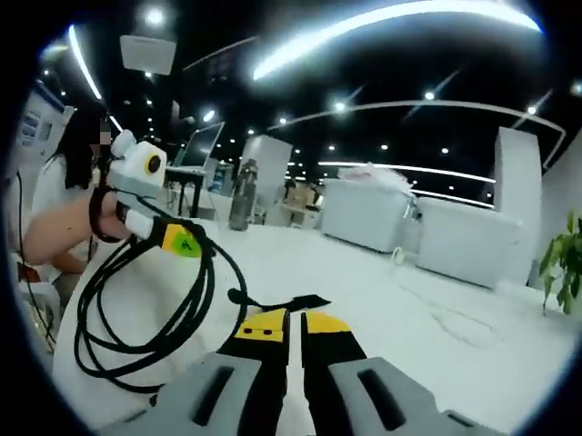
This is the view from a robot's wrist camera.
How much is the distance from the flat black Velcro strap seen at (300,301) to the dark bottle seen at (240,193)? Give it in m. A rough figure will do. 0.4 m
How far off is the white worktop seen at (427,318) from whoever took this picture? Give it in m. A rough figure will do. 0.2 m
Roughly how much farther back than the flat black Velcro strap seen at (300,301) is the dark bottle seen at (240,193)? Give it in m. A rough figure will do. 0.3 m
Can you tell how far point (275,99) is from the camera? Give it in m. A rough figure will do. 3.5 m
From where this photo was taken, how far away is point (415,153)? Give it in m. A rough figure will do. 4.0 m
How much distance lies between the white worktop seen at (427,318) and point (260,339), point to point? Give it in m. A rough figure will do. 0.3 m
